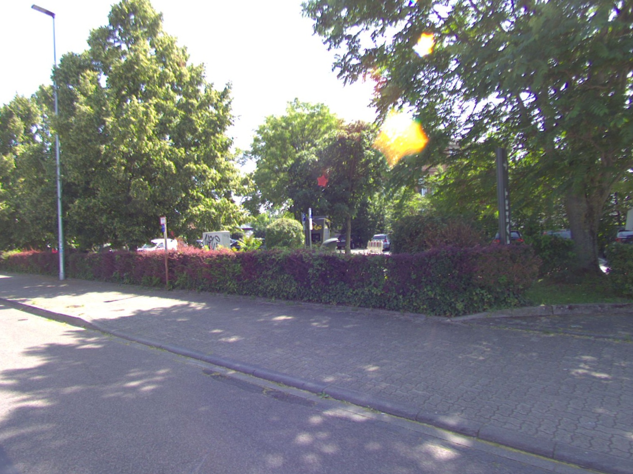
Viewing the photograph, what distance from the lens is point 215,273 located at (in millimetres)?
10352

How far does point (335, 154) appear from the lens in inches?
954

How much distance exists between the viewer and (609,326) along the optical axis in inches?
240

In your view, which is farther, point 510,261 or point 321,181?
point 321,181

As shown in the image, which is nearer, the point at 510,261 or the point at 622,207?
the point at 510,261

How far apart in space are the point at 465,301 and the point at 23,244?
29.6 meters

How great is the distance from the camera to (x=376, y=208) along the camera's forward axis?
145 feet

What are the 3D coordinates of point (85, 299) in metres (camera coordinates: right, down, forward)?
(-6.21, 1.64, 10.88)

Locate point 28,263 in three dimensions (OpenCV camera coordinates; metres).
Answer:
(-13.47, 1.22, 18.77)

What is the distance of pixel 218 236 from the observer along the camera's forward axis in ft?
44.1

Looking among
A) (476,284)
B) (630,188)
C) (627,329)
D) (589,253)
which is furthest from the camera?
(630,188)

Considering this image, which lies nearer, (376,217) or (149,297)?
(149,297)

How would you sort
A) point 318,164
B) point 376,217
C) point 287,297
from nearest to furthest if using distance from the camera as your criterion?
point 287,297, point 318,164, point 376,217

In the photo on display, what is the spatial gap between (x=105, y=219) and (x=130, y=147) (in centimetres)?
261

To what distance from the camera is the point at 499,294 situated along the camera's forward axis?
7031 mm

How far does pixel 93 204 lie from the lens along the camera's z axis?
44.9 ft

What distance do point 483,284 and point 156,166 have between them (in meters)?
14.7

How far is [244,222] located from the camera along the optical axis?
65.3 feet

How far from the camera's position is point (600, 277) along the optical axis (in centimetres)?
1000

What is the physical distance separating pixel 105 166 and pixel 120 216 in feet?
8.45

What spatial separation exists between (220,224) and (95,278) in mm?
4827

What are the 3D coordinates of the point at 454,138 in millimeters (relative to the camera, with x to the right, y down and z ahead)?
(3007, -2101, 9520)

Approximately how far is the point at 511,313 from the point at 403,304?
1.67m
